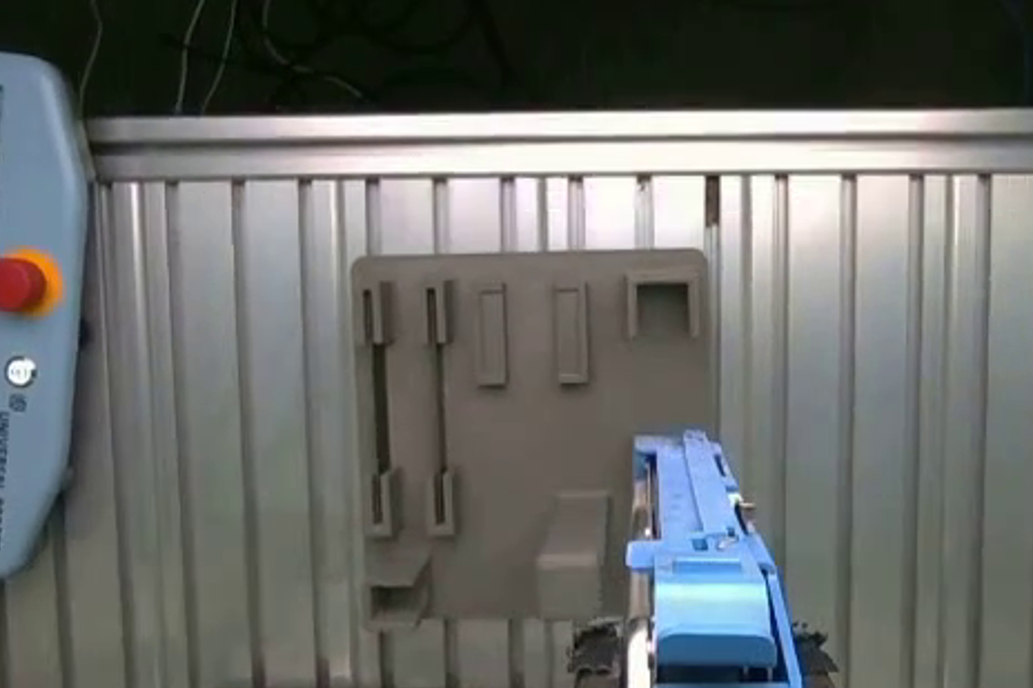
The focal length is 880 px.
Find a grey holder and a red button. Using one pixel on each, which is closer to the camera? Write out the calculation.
Grey holder: pixel (510, 370), depth ≈ 51.0 cm
Red button: pixel (12, 281), depth ≈ 46.2 cm
Compare the depths: 46.2 < 51.0
Closer to the camera: red button
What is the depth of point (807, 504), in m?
0.525
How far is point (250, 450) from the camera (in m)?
0.530
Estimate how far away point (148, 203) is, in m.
0.514
